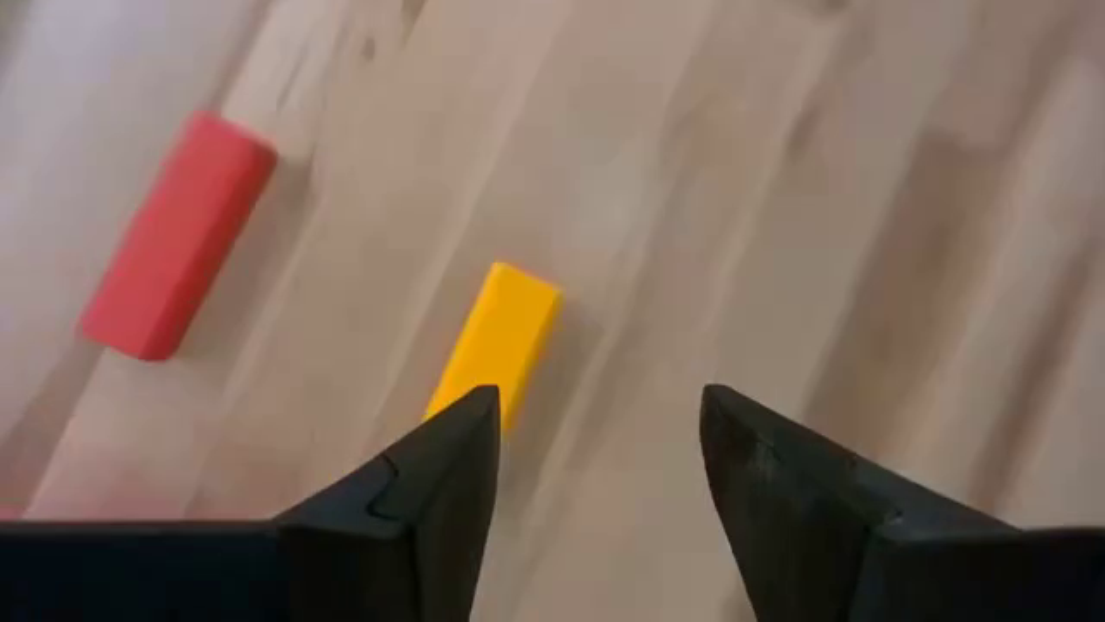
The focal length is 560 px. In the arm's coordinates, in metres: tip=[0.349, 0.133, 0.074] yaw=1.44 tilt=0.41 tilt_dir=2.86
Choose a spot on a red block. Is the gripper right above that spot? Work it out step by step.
Red block: at (176, 234)
Going straight down, the gripper lands at: (572, 384)
Offset right in the image ~ -0.119 m
Offset up in the image ~ 0.046 m
Image right, in the arm's axes = (cos(yaw), sin(yaw)) = (cos(1.44), sin(1.44)) = (0.130, 0.991)
Image up, in the arm's axes = (-sin(yaw), cos(yaw)) = (-0.991, 0.130)
Move = offset right * image right + offset up * image up = -0.119 * (0.130, 0.991) + 0.046 * (-0.991, 0.130) = (-0.061, -0.112) m
Target = tip + move = (0.349, 0.133) + (-0.061, -0.112) = (0.288, 0.021) m
Length of the move = sqrt((-0.061)**2 + (-0.112)**2) = 0.128 m
Lined up (within 0.02 m)? 0.128 >= 0.02, so no
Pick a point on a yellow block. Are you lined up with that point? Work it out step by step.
Yellow block: at (501, 346)
Going straight down, the gripper lands at: (572, 384)
Offset right in the image ~ -0.023 m
Offset up in the image ~ 0.013 m
Image right, in the arm's axes = (cos(yaw), sin(yaw)) = (cos(1.44), sin(1.44)) = (0.130, 0.991)
Image up, in the arm's axes = (-sin(yaw), cos(yaw)) = (-0.991, 0.130)
Move = offset right * image right + offset up * image up = -0.023 * (0.130, 0.991) + 0.013 * (-0.991, 0.130) = (-0.016, -0.021) m
Target = tip + move = (0.349, 0.133) + (-0.016, -0.021) = (0.333, 0.112) m
Length of the move = sqrt((-0.016)**2 + (-0.021)**2) = 0.026 m
Lined up (within 0.02 m)? 0.026 >= 0.02, so no
